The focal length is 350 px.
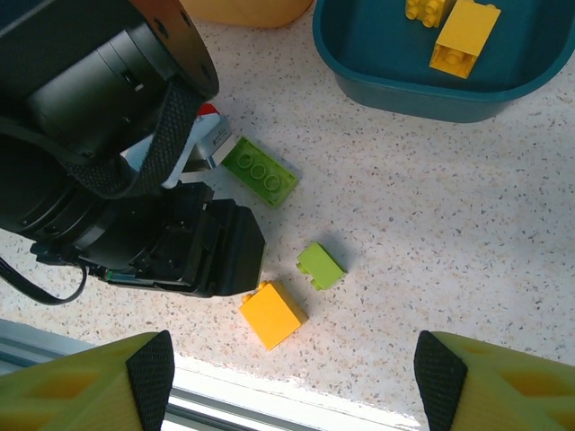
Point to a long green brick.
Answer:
(261, 172)

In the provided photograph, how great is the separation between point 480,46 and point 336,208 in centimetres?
15.6

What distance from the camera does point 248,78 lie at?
32.7 cm

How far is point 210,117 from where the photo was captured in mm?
253

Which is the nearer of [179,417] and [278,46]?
[179,417]

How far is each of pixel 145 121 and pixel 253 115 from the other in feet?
0.67

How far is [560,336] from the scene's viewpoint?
240 mm

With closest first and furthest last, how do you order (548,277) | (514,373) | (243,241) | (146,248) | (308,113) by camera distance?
(514,373) → (146,248) → (243,241) → (548,277) → (308,113)

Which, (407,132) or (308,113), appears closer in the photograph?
(407,132)

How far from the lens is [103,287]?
1.074 feet

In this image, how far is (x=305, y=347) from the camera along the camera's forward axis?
0.28 metres

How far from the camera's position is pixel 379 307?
0.27 metres

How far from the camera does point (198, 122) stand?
244mm

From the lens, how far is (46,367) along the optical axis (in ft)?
0.23

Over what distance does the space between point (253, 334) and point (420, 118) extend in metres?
0.22

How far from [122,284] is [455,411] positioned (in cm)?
19.3

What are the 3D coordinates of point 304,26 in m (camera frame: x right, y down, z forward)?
(0.014, -0.178, 0.322)

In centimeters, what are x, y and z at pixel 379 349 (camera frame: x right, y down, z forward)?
(6.9, 9.9, 26.5)
